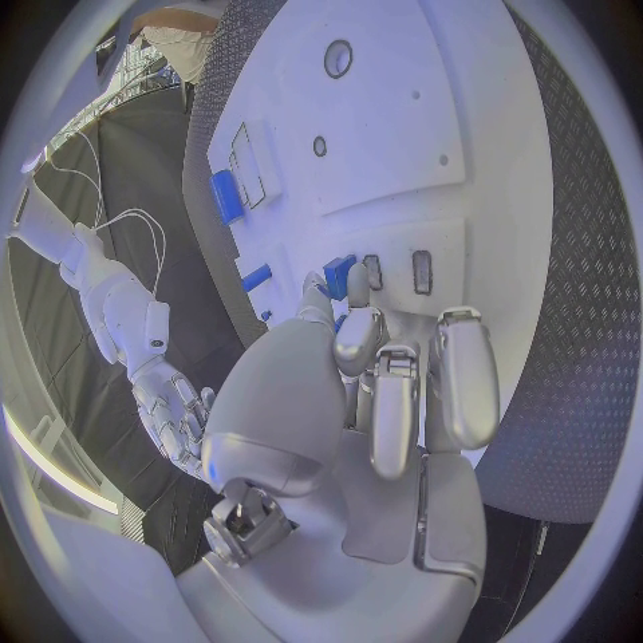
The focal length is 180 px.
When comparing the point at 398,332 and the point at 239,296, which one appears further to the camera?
the point at 239,296

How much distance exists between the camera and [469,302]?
0.090 meters

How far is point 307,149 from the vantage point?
0.110 meters

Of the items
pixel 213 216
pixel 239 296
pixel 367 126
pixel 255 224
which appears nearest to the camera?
pixel 367 126

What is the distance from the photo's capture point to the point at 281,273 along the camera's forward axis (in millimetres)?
203

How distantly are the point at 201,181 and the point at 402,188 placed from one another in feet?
1.342

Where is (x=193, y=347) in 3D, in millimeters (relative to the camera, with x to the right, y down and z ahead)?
(-898, 129, 1057)

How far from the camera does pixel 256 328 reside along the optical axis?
43.5 cm

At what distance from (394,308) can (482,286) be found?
0.062 metres

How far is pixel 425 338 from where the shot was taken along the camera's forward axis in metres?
0.127

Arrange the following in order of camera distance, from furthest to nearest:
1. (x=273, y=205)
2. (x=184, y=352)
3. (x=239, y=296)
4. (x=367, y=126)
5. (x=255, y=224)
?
(x=184, y=352) → (x=239, y=296) → (x=255, y=224) → (x=273, y=205) → (x=367, y=126)

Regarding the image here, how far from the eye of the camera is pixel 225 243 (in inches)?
12.95

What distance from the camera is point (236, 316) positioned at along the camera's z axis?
0.527 meters

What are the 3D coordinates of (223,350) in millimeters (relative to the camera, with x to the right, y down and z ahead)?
(-752, 156, 1223)

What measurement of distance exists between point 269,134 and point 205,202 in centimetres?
29.1

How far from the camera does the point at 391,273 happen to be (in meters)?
0.115

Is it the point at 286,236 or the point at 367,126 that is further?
the point at 286,236

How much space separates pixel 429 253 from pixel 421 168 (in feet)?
0.125

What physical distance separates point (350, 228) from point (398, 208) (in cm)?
3.9

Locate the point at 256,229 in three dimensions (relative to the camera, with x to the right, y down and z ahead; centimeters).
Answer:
(-8.8, -9.8, 21.5)

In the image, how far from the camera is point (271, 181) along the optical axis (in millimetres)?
145

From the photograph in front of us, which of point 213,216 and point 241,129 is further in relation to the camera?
point 213,216

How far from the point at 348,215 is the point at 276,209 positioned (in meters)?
0.091
